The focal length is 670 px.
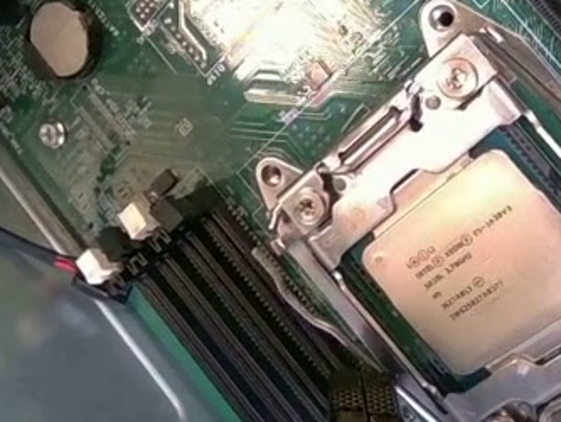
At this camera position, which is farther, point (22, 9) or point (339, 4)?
point (22, 9)

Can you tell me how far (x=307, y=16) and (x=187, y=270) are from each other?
73mm

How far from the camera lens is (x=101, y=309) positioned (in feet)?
0.619

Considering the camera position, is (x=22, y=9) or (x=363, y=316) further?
(x=22, y=9)

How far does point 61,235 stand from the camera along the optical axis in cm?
19.5

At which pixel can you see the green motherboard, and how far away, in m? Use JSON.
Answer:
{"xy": [280, 0], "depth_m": 0.155}

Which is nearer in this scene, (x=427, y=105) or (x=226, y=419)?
(x=427, y=105)

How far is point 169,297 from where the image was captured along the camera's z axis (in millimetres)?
183

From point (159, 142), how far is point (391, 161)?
65mm

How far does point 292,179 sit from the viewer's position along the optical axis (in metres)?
0.163

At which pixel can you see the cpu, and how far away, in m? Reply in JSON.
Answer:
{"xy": [487, 262], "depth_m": 0.141}

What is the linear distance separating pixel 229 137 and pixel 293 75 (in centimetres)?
2.4

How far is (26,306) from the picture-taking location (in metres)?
0.174

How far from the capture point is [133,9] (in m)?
0.172

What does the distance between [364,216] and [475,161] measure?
0.093ft

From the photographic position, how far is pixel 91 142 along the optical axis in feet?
0.614

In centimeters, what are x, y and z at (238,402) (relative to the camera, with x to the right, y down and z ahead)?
(-1.1, 5.2, 18.3)

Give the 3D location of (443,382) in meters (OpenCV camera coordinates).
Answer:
(0.039, 0.040, 0.156)

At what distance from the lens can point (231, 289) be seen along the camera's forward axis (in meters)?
0.175
